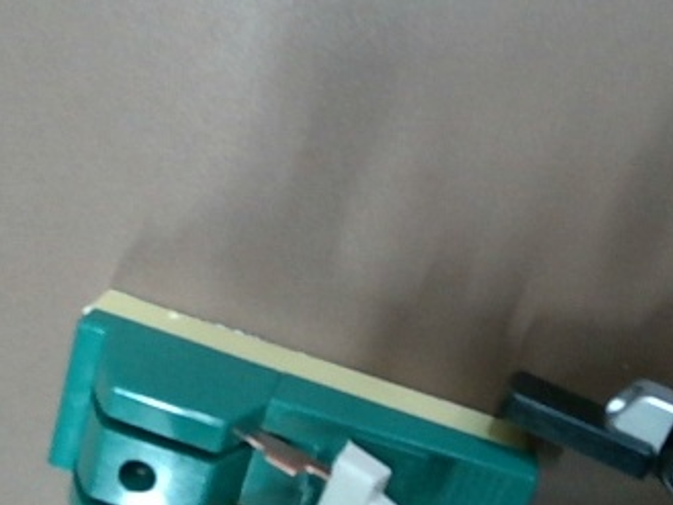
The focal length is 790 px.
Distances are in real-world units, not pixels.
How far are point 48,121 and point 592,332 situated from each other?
0.490 feet

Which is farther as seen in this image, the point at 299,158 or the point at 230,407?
the point at 299,158

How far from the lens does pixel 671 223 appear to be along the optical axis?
196 millimetres

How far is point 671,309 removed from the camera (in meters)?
0.201

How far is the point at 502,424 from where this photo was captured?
0.675ft

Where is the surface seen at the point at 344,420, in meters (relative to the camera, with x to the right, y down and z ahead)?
(0.002, 0.039, 0.182)

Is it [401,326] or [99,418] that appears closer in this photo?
[99,418]

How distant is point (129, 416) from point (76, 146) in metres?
0.075

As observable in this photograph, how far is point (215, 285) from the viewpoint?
209mm

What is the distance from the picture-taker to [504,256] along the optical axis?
0.660 feet

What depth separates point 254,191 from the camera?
202 mm

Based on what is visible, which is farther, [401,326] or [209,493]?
[401,326]

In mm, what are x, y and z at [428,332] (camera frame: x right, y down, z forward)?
(24, 21, 208)

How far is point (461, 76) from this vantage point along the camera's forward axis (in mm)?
192

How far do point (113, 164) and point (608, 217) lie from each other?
125mm

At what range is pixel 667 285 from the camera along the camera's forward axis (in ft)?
0.655

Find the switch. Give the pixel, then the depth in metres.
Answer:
(207, 416), 0.169 metres
